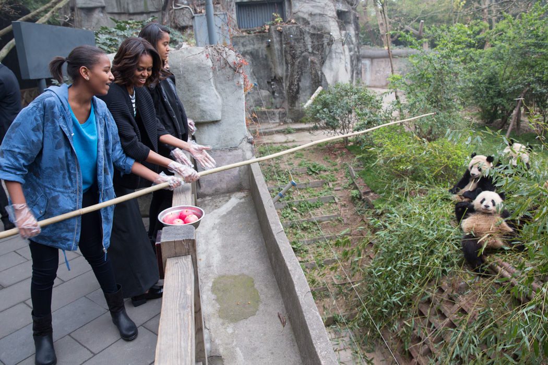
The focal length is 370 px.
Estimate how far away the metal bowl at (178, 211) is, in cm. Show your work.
Opposite edges: (158, 214), (202, 218)
True span ≈ 28.9 cm
Span in pixels = √((202 − 158)² + (218 − 214)²) = 44 px
Depth = focal length × true span / span in pixels = 370 × 28.9 / 44 = 243.0 cm
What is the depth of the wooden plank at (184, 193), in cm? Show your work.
Opposite edges: (173, 193), (196, 193)
True span ≈ 15.9 cm
Span in pixels = 196 − 173 = 23 px
Depth = focal length × true span / span in pixels = 370 × 15.9 / 23 = 255.8 cm
